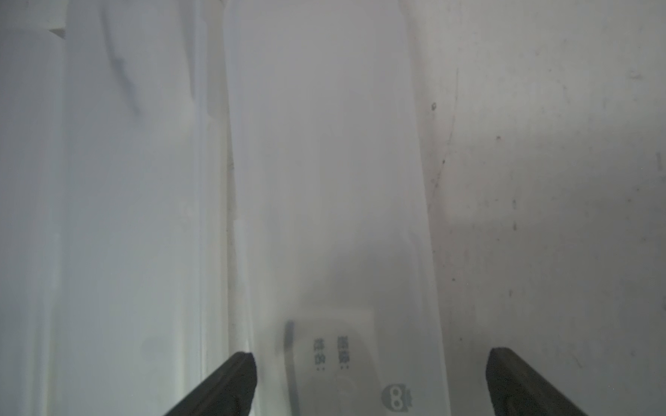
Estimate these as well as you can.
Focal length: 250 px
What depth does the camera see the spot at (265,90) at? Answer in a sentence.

I'd estimate 4.8 inches.

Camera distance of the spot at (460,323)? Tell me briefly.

Depth: 3.8 inches.

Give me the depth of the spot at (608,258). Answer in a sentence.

That's 3.5 inches.

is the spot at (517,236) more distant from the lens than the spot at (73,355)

No.

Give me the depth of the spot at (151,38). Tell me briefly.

About 5.3 inches.

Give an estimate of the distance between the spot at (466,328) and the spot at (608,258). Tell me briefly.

~2.3 inches

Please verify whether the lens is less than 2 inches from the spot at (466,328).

No.

